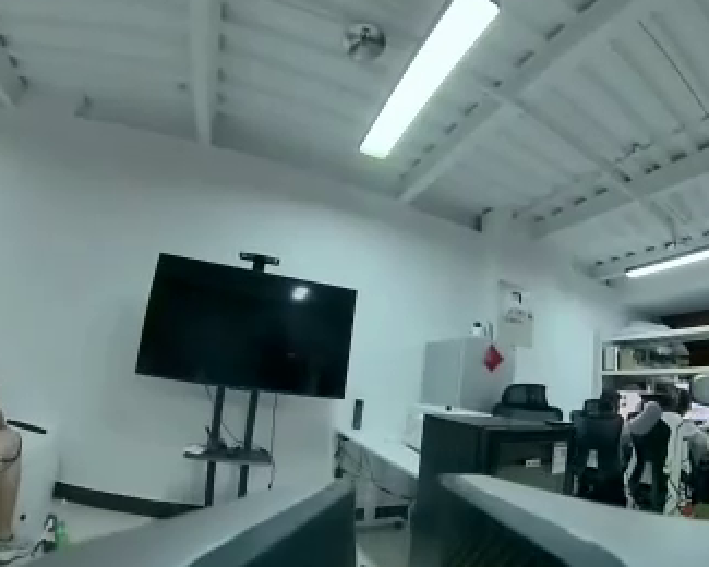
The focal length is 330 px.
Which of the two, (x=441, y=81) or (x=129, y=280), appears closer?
(x=441, y=81)

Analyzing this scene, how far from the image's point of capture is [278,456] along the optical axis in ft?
10.744

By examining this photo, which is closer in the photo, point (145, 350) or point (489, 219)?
point (145, 350)

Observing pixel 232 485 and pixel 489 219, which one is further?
pixel 489 219

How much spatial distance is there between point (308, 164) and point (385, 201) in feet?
3.888

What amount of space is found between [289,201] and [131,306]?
7.180ft

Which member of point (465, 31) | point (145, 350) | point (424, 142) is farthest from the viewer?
point (424, 142)

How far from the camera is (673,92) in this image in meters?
2.074

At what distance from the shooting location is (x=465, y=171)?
4241mm

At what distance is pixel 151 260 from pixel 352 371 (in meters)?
2.603

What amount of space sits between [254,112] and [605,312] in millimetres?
7278

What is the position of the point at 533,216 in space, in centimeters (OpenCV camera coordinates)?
(295.0, -117.2, 496.5)

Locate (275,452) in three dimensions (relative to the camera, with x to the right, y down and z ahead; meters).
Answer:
(-0.892, 1.804, 3.286)

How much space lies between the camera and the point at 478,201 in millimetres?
4887

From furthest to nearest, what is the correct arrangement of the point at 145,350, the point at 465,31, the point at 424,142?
the point at 424,142
the point at 145,350
the point at 465,31

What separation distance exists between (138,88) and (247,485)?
4641mm

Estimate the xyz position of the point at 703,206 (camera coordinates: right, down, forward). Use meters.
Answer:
(5.287, -1.376, 3.370)

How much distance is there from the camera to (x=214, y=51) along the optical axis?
2.790 m

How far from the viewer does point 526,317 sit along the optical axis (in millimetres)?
4761

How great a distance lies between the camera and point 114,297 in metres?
3.199

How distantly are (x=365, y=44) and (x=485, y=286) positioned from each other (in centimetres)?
382.7

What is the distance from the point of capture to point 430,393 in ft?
12.659

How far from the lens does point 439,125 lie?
3504 millimetres
